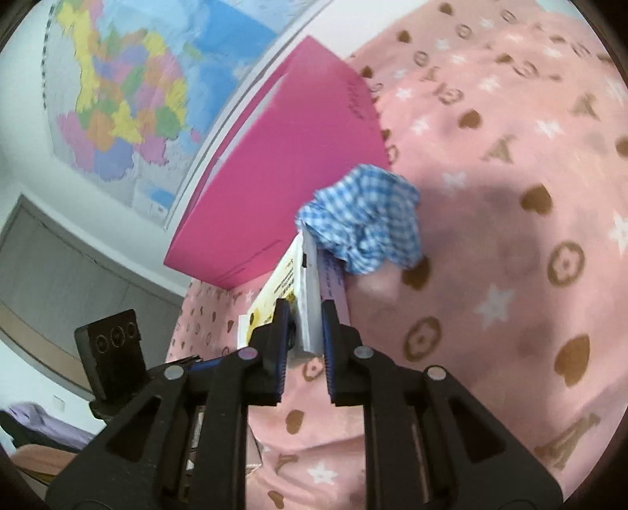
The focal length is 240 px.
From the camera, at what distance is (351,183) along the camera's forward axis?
0.111m

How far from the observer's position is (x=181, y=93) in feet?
1.114

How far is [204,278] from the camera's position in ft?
1.049

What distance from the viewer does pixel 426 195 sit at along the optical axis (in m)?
0.136

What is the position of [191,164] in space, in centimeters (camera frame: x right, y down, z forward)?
(-26.6, -19.4, 50.3)

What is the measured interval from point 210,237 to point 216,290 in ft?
0.664

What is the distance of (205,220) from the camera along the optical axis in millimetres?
190

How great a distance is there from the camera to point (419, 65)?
0.697 ft

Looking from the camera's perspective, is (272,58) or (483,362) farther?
(272,58)

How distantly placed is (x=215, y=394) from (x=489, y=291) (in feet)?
0.368

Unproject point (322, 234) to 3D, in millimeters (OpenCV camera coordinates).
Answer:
(10, -7, 138)

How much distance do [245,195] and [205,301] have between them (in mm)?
325

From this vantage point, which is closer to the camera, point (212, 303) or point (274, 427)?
point (274, 427)

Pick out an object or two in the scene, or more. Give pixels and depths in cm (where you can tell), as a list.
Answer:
- wall (25, 157)
- blue checked scrunchie (364, 223): 12.0 cm

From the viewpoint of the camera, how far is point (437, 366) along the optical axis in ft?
0.214

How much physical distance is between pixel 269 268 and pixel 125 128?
52.7cm

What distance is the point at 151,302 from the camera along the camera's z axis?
129.9 centimetres

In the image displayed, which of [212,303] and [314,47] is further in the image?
[212,303]
